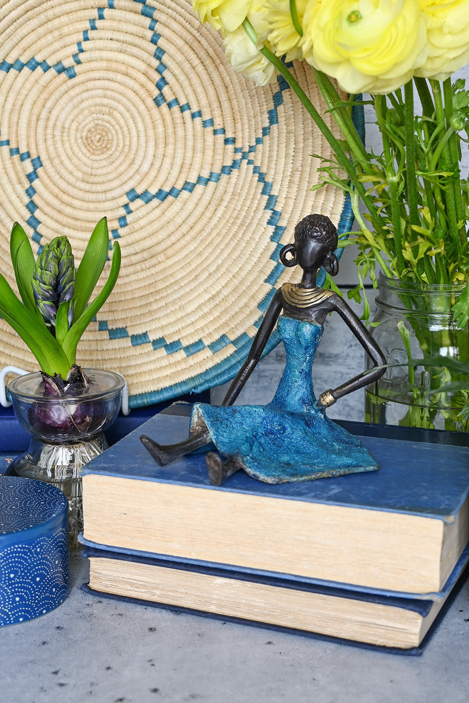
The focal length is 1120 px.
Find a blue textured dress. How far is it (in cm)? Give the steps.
Pixel: (285, 422)
Edge pixels: (279, 320), (309, 479)
Size in pixels = √((309 − 279)² + (479 − 320)²) = 162 px
Actual size ≈ 9.6 cm
Depth = focal length × actual size ÷ size in pixels = 1120 × 9.6 ÷ 162 = 66.4 cm
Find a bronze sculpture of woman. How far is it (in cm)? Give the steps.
Pixel: (295, 402)
Edge pixels: (254, 476), (335, 227)
Size in pixels = √((335 − 254)² + (476 − 227)²) = 262 px
Actual size ≈ 15.6 cm
Depth = focal length × actual size ÷ size in pixels = 1120 × 15.6 ÷ 262 = 66.7 cm
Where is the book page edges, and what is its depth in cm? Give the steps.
Pixel: (265, 533)
Edge pixels: (86, 507), (448, 553)
Size in pixels = √((448 − 86)² + (553 − 507)²) = 365 px
Actual size ≈ 20.2 cm
Depth = focal length × actual size ÷ size in pixels = 1120 × 20.2 ÷ 365 = 62.0 cm
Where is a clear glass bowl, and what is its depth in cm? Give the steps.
Pixel: (64, 433)
Edge pixels: (70, 547), (86, 368)
Size in pixels = √((86 − 70)² + (547 − 368)²) = 180 px
Actual size ≈ 11.8 cm
Depth = focal length × actual size ÷ size in pixels = 1120 × 11.8 ÷ 180 = 73.4 cm
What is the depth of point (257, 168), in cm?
81.3
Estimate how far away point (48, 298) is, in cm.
72.2
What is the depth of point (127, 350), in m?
0.833
